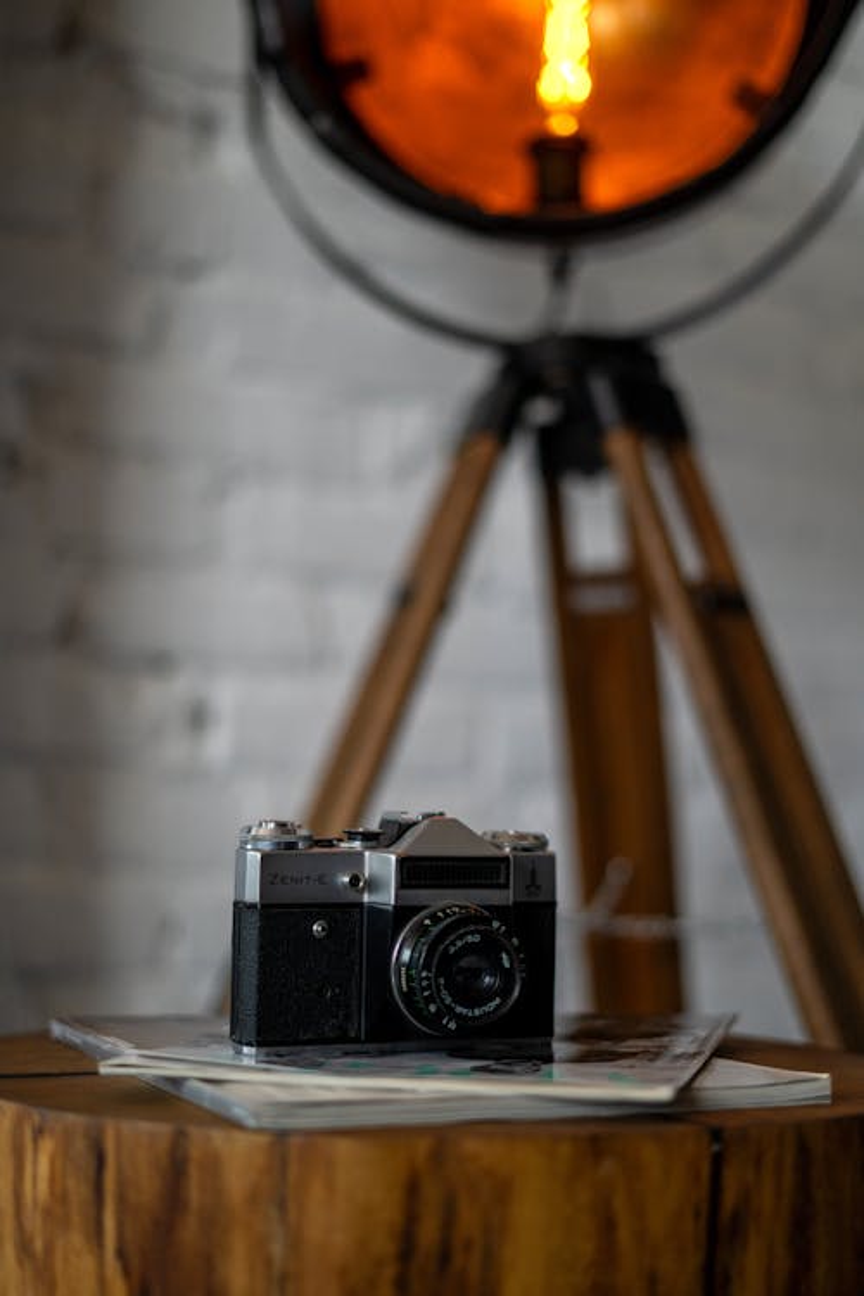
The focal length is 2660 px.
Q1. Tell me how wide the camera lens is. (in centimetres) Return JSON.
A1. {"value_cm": 5.7}

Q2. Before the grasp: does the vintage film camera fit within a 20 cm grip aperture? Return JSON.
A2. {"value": true}

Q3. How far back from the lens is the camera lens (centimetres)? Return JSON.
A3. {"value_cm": 116.8}

